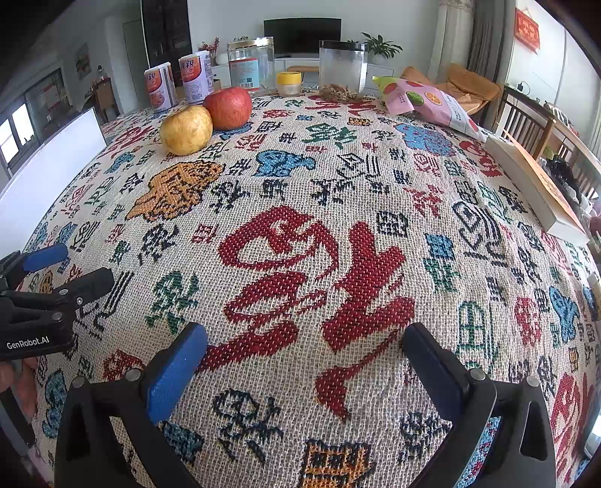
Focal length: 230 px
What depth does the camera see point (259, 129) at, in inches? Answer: Roughly 10 in
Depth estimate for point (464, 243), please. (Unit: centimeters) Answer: Roughly 14 cm
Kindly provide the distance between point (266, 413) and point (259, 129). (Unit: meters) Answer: Roughly 0.28 m
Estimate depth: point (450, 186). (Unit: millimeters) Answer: Roughly 186 mm
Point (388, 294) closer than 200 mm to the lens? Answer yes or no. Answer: Yes
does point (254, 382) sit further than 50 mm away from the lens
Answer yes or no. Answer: Yes
